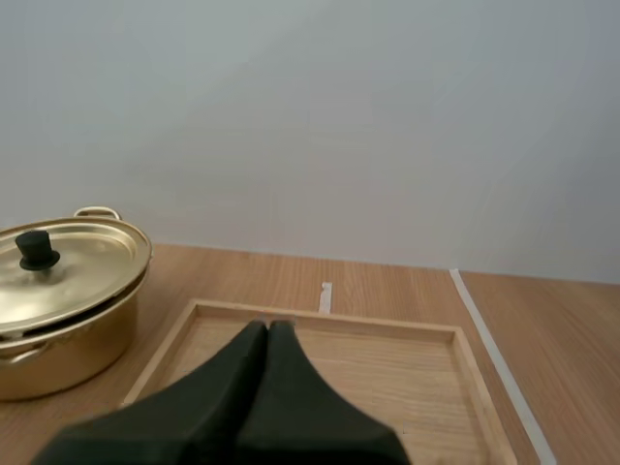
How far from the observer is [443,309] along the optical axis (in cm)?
41.4

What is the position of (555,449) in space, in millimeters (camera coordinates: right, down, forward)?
(175, 154, 267)

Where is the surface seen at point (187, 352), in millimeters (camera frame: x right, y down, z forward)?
(-107, 100, 322)

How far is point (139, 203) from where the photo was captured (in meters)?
0.49

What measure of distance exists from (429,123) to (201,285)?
0.31 meters

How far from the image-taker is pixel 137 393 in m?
0.26

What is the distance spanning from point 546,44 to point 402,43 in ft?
0.47

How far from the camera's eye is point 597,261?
473 millimetres

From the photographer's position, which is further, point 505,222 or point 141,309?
point 505,222

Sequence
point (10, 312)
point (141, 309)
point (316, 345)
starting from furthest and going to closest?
point (141, 309) > point (316, 345) > point (10, 312)

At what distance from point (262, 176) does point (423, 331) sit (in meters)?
0.26

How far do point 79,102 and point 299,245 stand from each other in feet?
1.03

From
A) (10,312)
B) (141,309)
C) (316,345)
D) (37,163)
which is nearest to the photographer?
(10,312)

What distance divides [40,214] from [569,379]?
649mm

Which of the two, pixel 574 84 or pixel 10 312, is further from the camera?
pixel 574 84

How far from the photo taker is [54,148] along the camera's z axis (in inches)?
18.36

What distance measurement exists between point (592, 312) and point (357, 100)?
0.36 meters

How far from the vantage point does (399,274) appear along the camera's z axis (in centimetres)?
47.6

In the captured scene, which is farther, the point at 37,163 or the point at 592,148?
the point at 37,163

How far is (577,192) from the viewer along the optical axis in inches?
17.15

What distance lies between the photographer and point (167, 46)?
0.40 m

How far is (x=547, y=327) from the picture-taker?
1.292 feet

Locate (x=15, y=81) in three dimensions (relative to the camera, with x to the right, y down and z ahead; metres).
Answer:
(-0.344, -0.179, 0.432)
